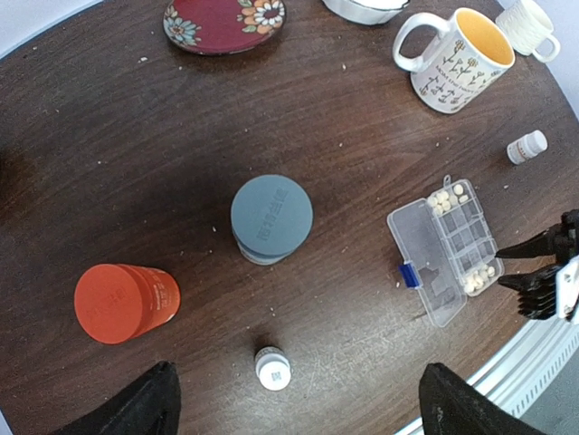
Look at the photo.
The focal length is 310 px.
Compared with the orange bottle at (123, 301), is the small white bottle at (527, 147) on the right or the left in the picture?
right
left or right: the small white vial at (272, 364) position relative to gripper in the image?
left
To back the gripper away from the pill box at (447, 245) along the image's horizontal axis, should it move left or right?
left
